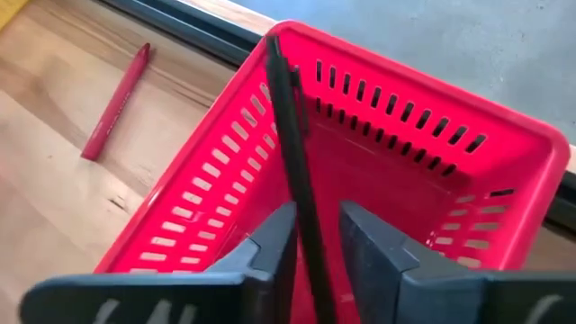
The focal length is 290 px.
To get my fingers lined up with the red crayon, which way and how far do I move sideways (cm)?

left: 13.1 cm

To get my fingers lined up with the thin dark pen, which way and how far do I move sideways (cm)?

left: 1.3 cm

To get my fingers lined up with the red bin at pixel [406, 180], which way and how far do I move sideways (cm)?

right: 4.7 cm

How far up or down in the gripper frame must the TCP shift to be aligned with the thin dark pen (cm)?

up: 2.7 cm

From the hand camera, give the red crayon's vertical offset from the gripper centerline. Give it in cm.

up: 2.5 cm

